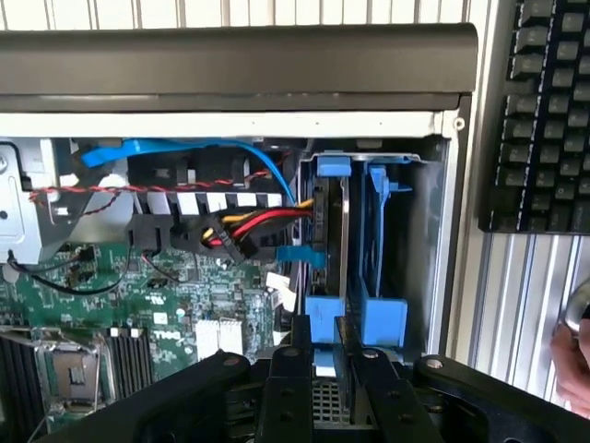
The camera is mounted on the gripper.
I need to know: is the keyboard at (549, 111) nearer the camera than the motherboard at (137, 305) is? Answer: yes
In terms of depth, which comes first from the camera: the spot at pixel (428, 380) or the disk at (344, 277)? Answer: spot at pixel (428, 380)
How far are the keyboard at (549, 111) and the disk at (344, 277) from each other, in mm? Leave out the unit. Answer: 222
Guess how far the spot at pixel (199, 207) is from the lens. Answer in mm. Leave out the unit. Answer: 250
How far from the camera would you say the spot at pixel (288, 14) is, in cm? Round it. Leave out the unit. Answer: 31
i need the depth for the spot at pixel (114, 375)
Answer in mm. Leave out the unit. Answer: 376
